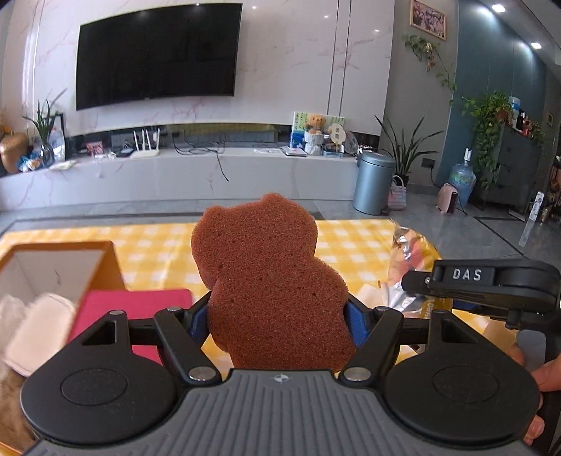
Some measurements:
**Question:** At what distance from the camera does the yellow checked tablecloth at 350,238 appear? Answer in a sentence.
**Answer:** From where the picture was taken, the yellow checked tablecloth at 350,238 is about 57 cm away.

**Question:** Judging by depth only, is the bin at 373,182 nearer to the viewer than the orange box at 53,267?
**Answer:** No.

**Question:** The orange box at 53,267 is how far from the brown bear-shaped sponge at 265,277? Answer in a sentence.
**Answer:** The actual distance between the brown bear-shaped sponge at 265,277 and the orange box at 53,267 is close to 37 cm.

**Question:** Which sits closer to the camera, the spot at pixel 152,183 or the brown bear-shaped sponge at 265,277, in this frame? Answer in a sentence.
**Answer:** Between the brown bear-shaped sponge at 265,277 and the spot at pixel 152,183, the nearer to the camera turns out to be the brown bear-shaped sponge at 265,277.

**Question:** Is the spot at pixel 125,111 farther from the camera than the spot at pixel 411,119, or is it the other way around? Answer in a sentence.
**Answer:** In terms of distance to the camera, between the spot at pixel 125,111 and the spot at pixel 411,119 the larger belongs to the spot at pixel 411,119.

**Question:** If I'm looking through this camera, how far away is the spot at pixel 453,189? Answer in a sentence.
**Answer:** Along the camera's viewing axis, the spot at pixel 453,189 is 181 cm out.

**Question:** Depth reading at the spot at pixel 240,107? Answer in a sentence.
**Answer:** Along the camera's viewing axis, the spot at pixel 240,107 is 165 cm out.

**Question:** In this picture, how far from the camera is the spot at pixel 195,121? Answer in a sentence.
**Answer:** The scene depth at the spot at pixel 195,121 is 164 cm.

